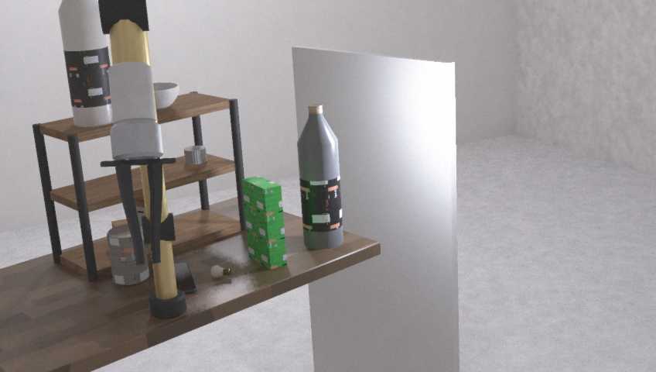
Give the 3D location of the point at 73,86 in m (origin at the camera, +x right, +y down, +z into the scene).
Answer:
(-0.517, -0.202, 1.807)

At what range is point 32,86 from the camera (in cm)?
451.1

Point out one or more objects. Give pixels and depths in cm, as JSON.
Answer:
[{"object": "bulb", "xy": [220, 271], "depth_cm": 181.4}, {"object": "box", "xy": [264, 222], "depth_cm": 182.6}]

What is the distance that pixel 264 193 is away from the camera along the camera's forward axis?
1.80 meters

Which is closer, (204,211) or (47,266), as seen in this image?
(47,266)

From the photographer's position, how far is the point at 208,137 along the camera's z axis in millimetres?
4997

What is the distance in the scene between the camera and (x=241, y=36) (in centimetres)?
494.2

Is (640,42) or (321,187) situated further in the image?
(640,42)

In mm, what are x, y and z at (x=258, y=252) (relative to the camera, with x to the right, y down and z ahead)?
(-146, 140, 1881)

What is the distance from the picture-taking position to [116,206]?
4856mm

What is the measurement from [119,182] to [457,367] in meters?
1.37

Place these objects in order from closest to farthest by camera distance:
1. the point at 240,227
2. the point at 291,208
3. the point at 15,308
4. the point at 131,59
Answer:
the point at 131,59, the point at 15,308, the point at 240,227, the point at 291,208

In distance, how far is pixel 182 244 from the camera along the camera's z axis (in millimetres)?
1986

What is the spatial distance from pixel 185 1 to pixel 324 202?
311.0 cm

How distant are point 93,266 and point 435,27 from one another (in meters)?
3.99

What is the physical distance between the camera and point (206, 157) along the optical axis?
6.800ft

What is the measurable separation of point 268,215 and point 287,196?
3109 millimetres

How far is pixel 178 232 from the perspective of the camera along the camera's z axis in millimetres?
2049
